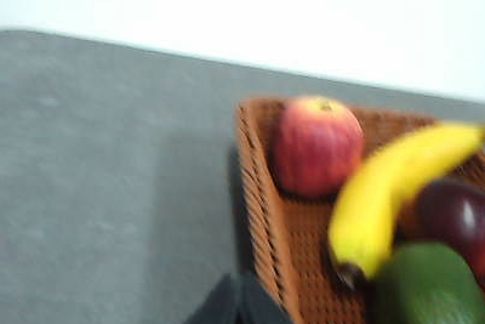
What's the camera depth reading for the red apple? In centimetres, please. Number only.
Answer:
40
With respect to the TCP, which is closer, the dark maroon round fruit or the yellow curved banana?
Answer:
dark maroon round fruit
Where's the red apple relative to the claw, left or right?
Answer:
right
